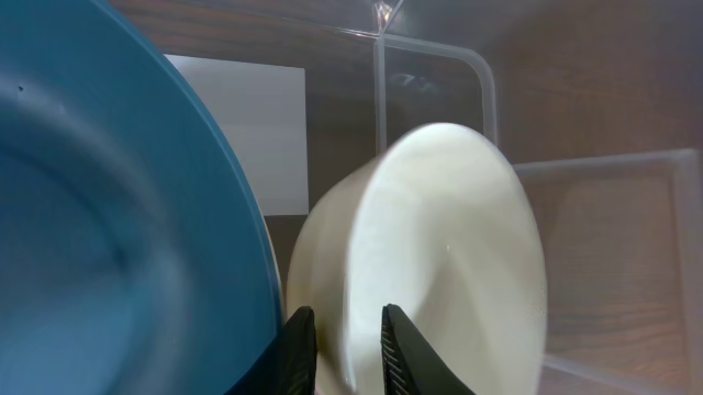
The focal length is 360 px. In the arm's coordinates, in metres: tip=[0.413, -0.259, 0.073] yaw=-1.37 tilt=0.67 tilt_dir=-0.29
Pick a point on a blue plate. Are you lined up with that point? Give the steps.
Blue plate: at (140, 301)
Where the gripper would land if lowered vertically: (292, 287)
Offset right in the image ≈ -0.059 m
Offset up in the image ≈ 0.001 m
Image right, in the arm's axes = (cos(yaw), sin(yaw)) = (cos(-1.37), sin(-1.37)) = (0.199, -0.980)
Image up, in the arm's axes = (-sin(yaw), cos(yaw)) = (0.980, 0.199)
Move = offset right × image right + offset up × image up = -0.059 × (0.199, -0.980) + 0.001 × (0.980, 0.199) = (-0.011, 0.058) m
New position = tip + move = (0.413, -0.259) + (-0.011, 0.058) = (0.402, -0.201) m
Length of the move = √((-0.011)² + 0.058²) = 0.059 m
Lined up (within 0.02 m)? 0.059 ≥ 0.02, so no
